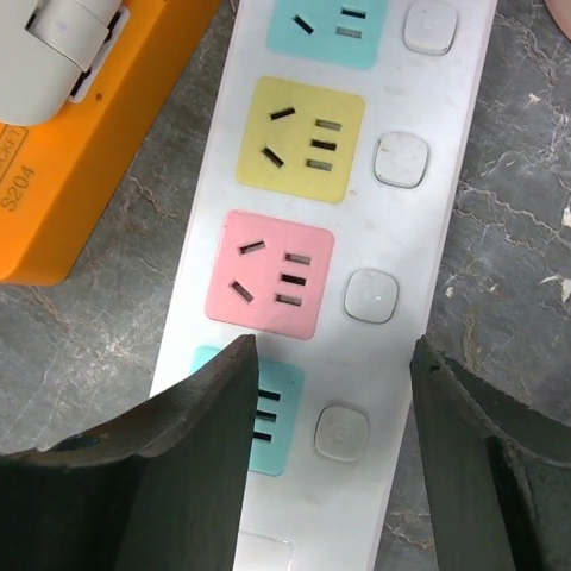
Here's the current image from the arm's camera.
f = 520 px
After a quarter turn clockwise of the image, which of the white adapter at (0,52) or the white power strip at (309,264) lies closer to the right edge?
=> the white adapter
Measuring how far the white power strip is from the white adapter, with the tape's end hooked on the white power strip, which way does the tape run across the photo: right or left?
=> left
If this photo were printed as a transparency, would the white adapter appear on the right or left when viewed face-up?
=> left
